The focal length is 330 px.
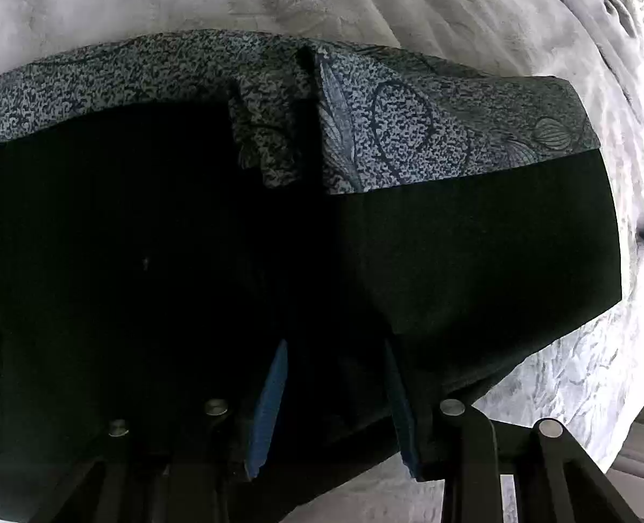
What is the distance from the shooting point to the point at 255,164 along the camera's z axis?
0.365ft

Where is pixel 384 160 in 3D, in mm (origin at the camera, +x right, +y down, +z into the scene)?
(23, -37, 114)

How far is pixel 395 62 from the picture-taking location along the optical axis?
137 mm

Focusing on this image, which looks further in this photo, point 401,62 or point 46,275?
point 401,62

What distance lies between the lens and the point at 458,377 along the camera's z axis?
0.421 feet

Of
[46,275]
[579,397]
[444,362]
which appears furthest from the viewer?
[579,397]

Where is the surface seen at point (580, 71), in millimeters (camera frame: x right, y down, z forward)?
(264, -192, 215)

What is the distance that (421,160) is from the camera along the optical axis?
121 mm

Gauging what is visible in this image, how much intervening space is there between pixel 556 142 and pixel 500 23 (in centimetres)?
11.3

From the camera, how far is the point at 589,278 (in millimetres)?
148

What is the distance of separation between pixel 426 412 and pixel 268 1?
0.571ft

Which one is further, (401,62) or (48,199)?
(401,62)

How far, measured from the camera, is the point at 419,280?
4.82 inches

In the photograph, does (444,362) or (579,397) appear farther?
(579,397)

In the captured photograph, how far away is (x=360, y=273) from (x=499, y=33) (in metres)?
0.214

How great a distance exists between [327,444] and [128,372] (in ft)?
0.266

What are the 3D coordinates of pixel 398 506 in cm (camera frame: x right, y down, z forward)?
(3.9, 12.7, 13.3)

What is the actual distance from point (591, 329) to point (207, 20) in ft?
1.025

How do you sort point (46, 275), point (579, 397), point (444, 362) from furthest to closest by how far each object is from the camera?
point (579, 397), point (444, 362), point (46, 275)

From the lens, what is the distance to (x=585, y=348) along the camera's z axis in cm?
18.5

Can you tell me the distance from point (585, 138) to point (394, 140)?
0.510 ft

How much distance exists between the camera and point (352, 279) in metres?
0.113

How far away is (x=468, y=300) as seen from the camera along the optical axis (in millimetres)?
131
